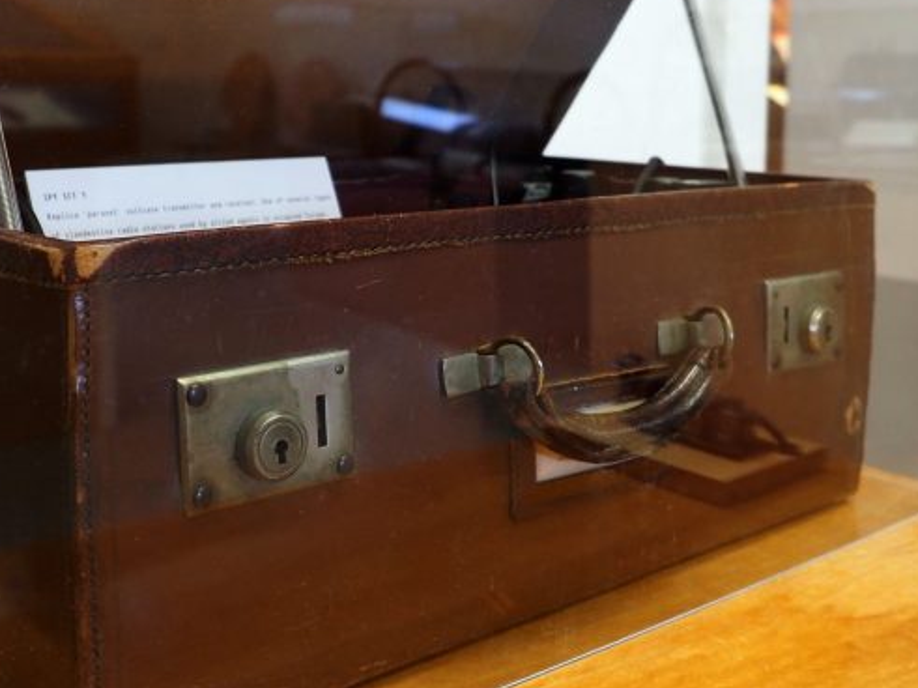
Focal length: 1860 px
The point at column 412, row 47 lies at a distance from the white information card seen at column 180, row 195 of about 161 millimeters.
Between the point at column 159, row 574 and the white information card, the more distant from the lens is the white information card.
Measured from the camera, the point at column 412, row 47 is 838 millimeters away.
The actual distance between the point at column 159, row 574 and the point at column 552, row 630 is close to 172 millimeters.
